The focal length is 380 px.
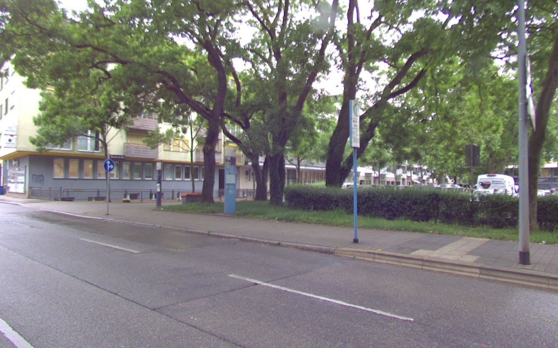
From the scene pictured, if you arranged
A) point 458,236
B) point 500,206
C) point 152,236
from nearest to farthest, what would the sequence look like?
point 458,236
point 152,236
point 500,206

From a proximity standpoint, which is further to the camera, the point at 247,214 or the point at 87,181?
the point at 87,181

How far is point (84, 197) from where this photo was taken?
35.1 m

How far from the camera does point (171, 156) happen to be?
41680mm

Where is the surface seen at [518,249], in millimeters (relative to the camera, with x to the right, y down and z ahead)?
(5127, 1564, 8322)

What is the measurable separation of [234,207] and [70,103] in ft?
41.8

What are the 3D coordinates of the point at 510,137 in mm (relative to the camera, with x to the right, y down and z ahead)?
(30376, -4729, 50639)

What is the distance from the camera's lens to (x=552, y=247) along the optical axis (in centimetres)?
853

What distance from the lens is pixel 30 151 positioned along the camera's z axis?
101 ft

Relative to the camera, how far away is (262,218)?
1493 centimetres

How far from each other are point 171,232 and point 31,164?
26.0 m

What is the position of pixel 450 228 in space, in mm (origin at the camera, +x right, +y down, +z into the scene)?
(4949, 1513, 11133)

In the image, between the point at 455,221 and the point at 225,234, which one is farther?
the point at 455,221

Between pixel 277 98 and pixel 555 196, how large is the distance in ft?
51.5

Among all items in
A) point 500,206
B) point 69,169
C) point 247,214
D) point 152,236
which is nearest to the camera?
point 152,236

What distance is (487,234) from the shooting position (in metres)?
10.1

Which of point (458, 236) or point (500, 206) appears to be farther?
point (500, 206)

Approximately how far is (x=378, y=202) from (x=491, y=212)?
374 cm

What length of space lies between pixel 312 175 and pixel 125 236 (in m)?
56.6

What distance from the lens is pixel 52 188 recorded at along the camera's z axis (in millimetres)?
32904

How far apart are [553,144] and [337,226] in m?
49.8

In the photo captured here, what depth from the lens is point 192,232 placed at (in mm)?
12132

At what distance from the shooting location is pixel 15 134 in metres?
29.9
